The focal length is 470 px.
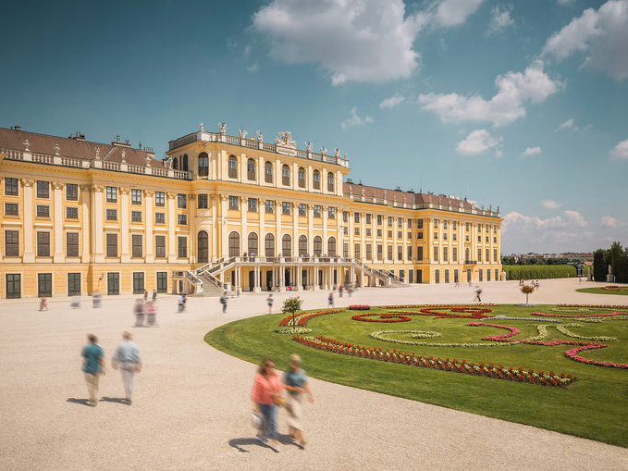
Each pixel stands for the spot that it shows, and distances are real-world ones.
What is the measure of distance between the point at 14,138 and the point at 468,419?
5984cm

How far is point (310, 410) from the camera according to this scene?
12929 mm

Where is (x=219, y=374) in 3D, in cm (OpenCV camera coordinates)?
(-341, 501, 1704)

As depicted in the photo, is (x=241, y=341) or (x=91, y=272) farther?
(x=91, y=272)

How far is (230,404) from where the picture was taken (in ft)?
44.1

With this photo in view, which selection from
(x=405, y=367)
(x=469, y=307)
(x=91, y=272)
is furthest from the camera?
(x=91, y=272)

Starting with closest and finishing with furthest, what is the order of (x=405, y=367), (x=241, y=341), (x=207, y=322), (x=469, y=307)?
(x=405, y=367)
(x=241, y=341)
(x=207, y=322)
(x=469, y=307)

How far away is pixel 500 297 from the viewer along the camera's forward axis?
52258mm

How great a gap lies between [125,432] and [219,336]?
1416 centimetres

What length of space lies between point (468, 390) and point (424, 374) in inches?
90.2

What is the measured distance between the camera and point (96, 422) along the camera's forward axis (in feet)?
39.1

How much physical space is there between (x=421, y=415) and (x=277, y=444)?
4250mm

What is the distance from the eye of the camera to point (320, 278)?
73828 millimetres

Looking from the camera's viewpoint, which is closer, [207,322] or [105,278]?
[207,322]

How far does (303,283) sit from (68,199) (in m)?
34.0

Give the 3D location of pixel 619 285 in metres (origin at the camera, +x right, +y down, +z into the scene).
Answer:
(44.28, 7.25, 69.17)

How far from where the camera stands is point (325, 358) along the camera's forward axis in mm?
19975

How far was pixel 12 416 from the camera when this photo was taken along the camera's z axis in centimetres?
1224

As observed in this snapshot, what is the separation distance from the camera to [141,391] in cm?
1472

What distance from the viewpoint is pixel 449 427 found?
457 inches

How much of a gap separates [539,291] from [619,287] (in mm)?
10481

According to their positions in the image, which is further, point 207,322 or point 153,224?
point 153,224

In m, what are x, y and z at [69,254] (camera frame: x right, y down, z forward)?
(-28.40, 2.15, 54.72)
